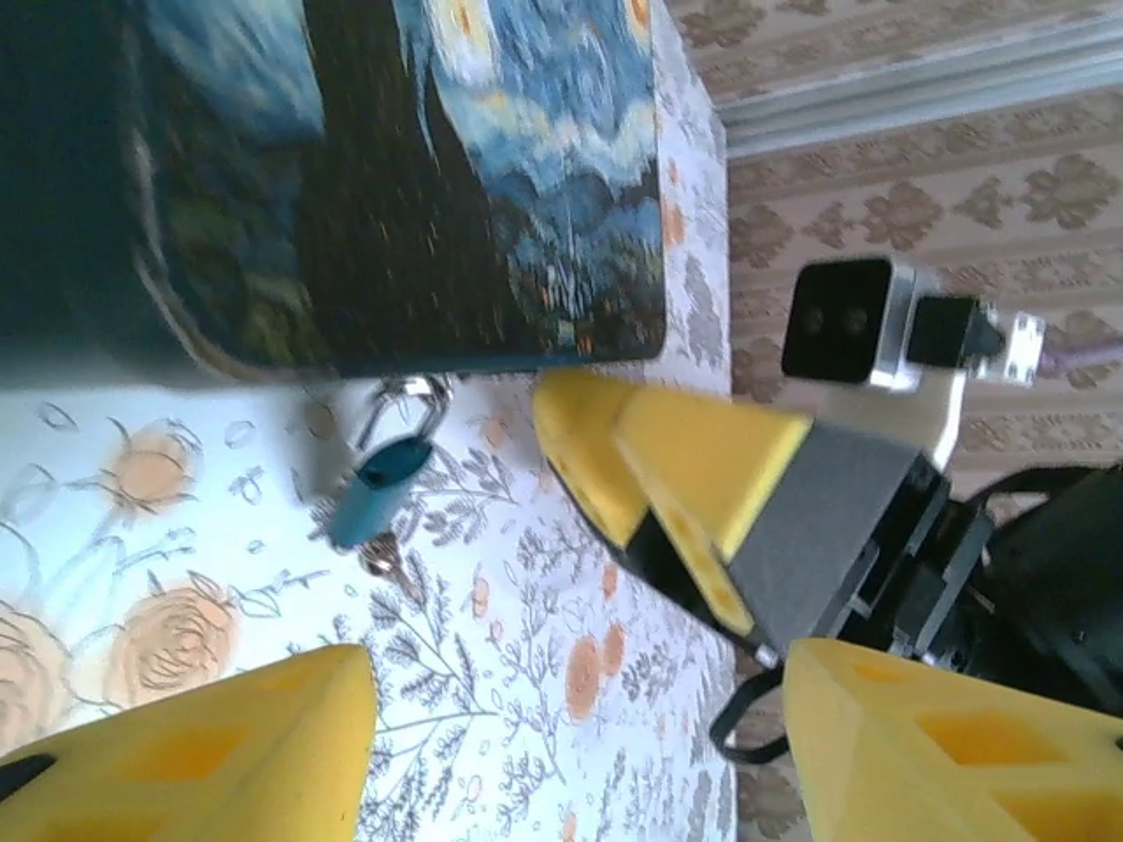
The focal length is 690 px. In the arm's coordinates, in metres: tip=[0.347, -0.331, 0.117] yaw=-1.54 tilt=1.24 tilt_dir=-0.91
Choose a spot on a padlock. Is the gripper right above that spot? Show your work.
Padlock: pixel (369, 504)
Spot straight below the gripper: (118, 630)
Error right in the picture ≈ 0.042 m
Error up in the picture ≈ 0.025 m
Picture right, in the arm's axes = (cos(yaw), sin(yaw)) = (cos(-1.54), sin(-1.54)) = (0.031, -1.000)
Picture up, in the arm's axes = (-sin(yaw), cos(yaw)) = (1.000, 0.031)
Move = error right × picture right + error up × picture up = 0.042 × (0.031, -1.000) + 0.025 × (1.000, 0.031) = (0.026, -0.041) m
Goal = tip + move = (0.347, -0.331) + (0.026, -0.041) = (0.373, -0.372) m
Distance to move = √(0.026² + (-0.041)²) = 0.049 m
Lined up (within 0.02 m)? 0.049 ≥ 0.02, so no
